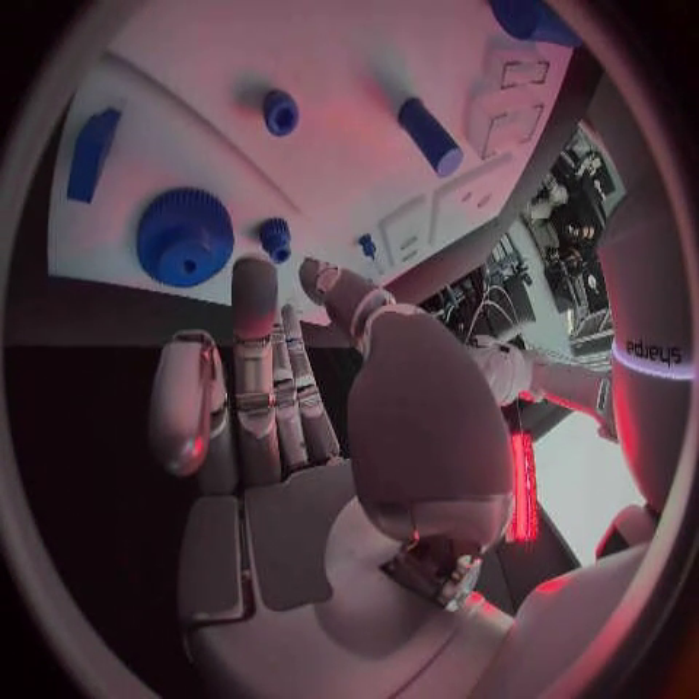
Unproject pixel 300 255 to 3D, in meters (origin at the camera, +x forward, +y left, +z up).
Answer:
(0.181, 0.041, 0.074)

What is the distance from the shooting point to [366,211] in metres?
0.161

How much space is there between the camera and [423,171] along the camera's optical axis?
0.440ft

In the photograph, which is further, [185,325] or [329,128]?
[185,325]

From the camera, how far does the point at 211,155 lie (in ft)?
0.219

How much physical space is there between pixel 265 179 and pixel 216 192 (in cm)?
3.0

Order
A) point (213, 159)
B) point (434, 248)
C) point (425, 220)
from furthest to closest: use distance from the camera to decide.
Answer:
1. point (434, 248)
2. point (425, 220)
3. point (213, 159)

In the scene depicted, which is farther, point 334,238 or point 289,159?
point 334,238

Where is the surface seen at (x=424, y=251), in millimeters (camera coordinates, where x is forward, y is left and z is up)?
(289, -131, 128)

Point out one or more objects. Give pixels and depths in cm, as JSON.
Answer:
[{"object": "toothed blue gear", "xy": [185, 238], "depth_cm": 7.6}]

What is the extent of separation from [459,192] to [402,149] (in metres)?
0.115

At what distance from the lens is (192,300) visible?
15.9cm

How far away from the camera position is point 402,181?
13.9cm

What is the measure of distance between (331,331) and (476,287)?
0.759m

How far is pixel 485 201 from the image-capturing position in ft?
0.671

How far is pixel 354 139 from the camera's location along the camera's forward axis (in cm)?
9.1

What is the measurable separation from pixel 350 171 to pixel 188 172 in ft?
0.323

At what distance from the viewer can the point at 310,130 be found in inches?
3.04
